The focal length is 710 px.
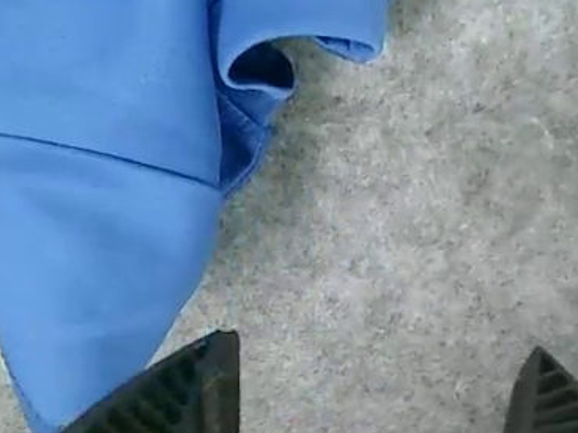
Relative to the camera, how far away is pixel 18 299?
7.05 inches

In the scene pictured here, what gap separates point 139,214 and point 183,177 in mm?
14

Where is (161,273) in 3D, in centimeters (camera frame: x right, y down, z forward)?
(-3.3, 1.5, 18.2)

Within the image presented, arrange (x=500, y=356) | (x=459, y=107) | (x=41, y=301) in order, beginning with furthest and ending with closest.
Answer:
(x=500, y=356) → (x=459, y=107) → (x=41, y=301)

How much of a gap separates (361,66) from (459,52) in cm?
3.2

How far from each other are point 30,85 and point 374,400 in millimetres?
164

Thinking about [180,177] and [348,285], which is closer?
[180,177]

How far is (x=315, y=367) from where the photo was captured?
0.257 m

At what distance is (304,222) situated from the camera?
0.792ft

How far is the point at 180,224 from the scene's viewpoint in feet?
0.591

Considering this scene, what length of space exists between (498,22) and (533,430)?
15.9 cm

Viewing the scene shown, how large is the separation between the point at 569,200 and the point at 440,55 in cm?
6.8

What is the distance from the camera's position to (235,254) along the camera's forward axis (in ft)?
0.798

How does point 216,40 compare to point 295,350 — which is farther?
point 295,350

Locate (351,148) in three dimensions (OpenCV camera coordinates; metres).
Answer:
(0.021, -0.022, 0.235)

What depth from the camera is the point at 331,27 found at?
0.560 ft

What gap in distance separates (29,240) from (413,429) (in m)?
0.162

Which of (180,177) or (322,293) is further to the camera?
(322,293)

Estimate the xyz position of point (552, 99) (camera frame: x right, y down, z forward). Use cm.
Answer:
(8.6, -3.8, 23.5)

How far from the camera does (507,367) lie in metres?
0.262

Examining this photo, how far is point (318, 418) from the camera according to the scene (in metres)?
0.263

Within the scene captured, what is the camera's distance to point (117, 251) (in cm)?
17.8

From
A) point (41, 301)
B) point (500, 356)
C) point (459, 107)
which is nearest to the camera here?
point (41, 301)
